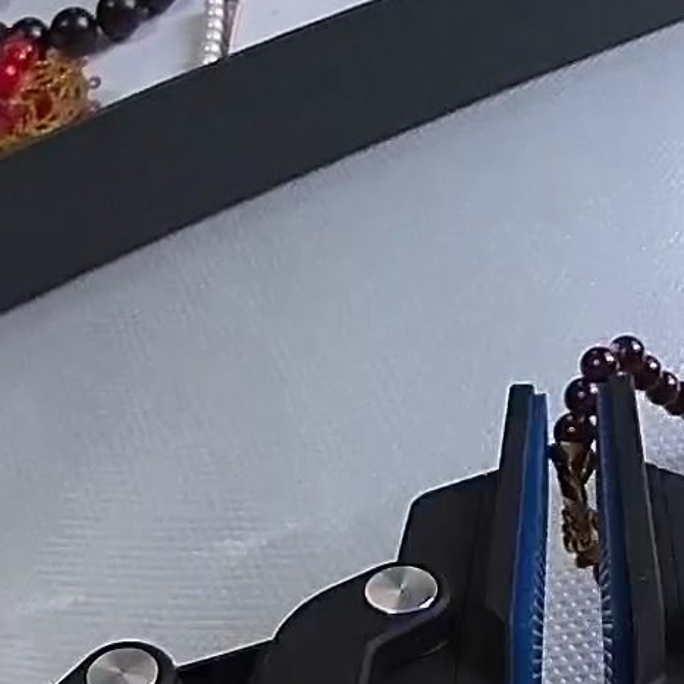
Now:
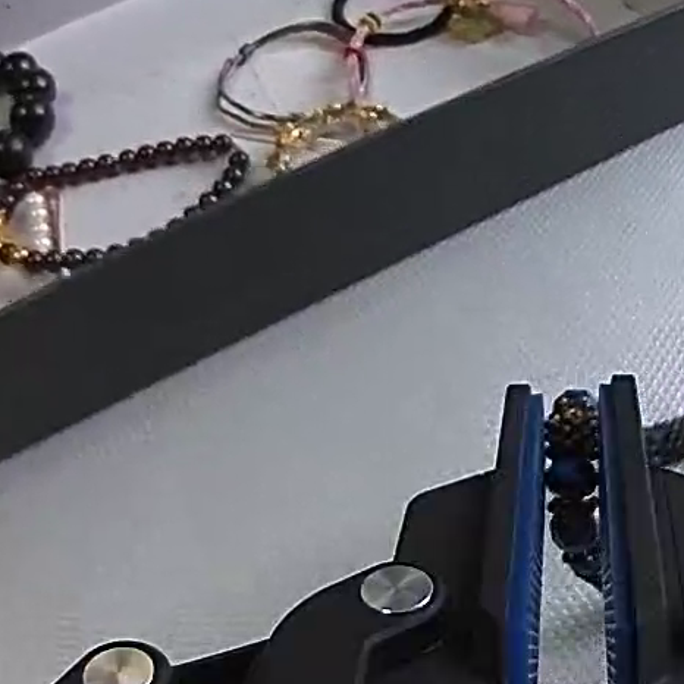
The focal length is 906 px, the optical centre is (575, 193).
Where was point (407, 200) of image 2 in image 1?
[561, 14]
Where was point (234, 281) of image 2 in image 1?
[407, 70]
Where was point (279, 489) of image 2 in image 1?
[446, 255]
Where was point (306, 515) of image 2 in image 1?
[473, 276]
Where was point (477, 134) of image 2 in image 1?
out of view
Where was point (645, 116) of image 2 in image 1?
out of view
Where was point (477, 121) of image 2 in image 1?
out of view
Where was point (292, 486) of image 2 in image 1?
[459, 253]
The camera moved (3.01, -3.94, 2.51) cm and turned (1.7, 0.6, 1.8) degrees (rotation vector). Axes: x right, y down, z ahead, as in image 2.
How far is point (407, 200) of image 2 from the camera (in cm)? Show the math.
Match in image 1: (561, 14)
Lens distortion: small
Corrected for the turn = (561, 14) rotated by (-1.7, -0.6, -1.8) degrees = (546, 42)
Disparity in y = 42 - 200 = -158 px
Pixels from centre = 42 - 193 = -151 px
Depth = (focal length × move down - pixels from centre × move ahead) / disparity = (906 × (-3.94) - (-151) × 2.51) / (-158) = (-3569.64 - (-379.01)) / (-158) = -3190.63 / (-158) = 20.2 cm
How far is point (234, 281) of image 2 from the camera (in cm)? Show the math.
Match in image 1: (407, 70)
Lens distortion: too large to triangulate
Depth ≈ 18.0 cm
